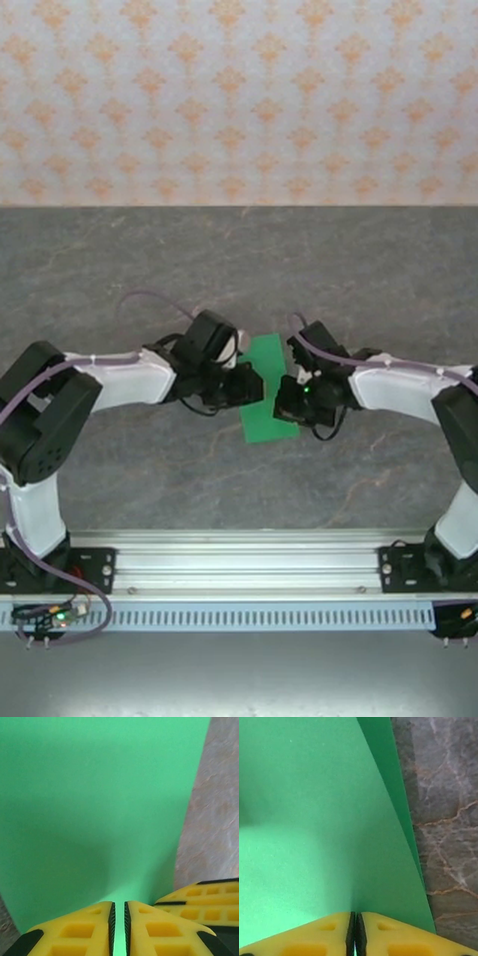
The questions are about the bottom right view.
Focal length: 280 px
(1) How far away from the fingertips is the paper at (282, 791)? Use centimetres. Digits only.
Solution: 5.0
